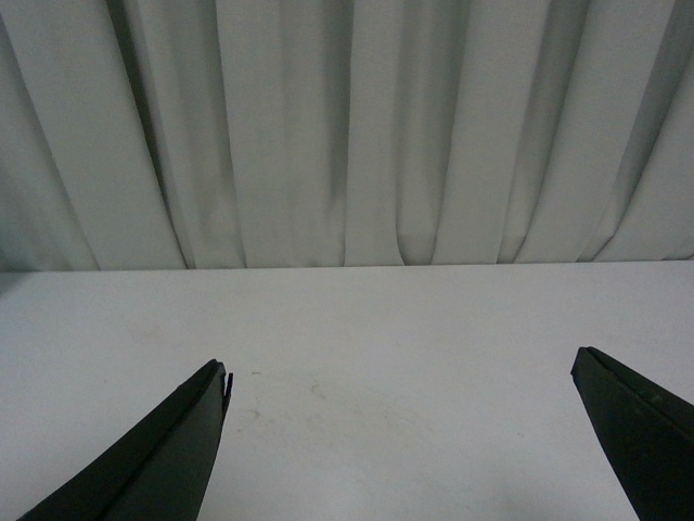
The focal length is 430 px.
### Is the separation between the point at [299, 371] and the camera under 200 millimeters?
no

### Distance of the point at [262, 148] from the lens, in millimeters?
Estimated at 521 millimeters.

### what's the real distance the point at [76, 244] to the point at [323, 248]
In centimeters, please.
I get 36.1 centimeters.

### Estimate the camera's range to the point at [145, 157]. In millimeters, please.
Its depth is about 543 millimeters.

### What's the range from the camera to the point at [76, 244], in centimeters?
Maybe 62.4 centimeters.

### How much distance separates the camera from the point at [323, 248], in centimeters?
62.1 centimeters from the camera.

